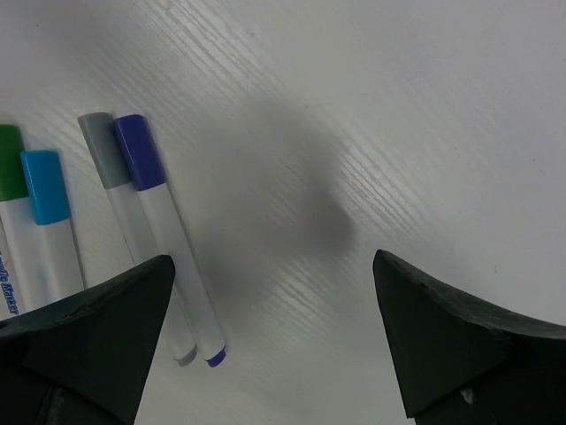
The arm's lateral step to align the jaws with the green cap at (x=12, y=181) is 4.2 in left.
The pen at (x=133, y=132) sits 3.1 in from the gripper's fingertips.
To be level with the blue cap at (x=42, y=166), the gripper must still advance 1.0 in.
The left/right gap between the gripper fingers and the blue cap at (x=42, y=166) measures 3.7 in left.
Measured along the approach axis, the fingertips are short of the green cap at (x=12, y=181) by 0.9 in.
